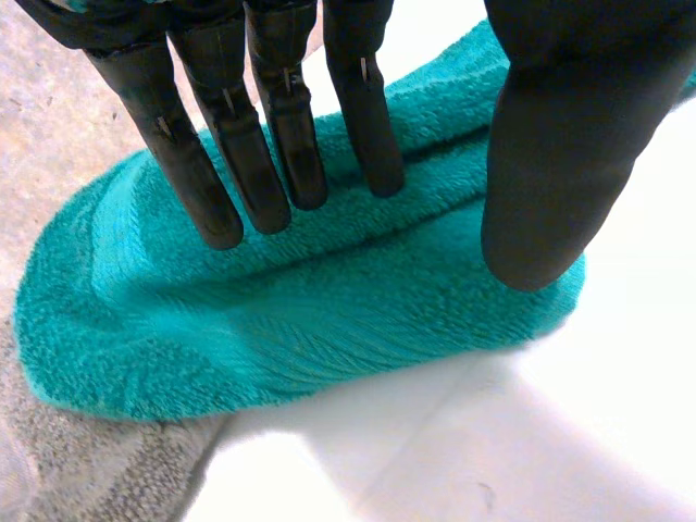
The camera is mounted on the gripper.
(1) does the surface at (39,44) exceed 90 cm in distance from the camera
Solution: No
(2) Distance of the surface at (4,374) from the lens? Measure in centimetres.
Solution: Approx. 21.0 cm
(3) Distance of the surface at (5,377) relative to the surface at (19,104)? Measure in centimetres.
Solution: Approx. 40.8 cm
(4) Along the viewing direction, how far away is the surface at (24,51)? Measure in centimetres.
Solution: Approx. 46.5 cm
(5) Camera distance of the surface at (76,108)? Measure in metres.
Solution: Approx. 0.504 m
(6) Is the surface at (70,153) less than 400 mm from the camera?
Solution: No
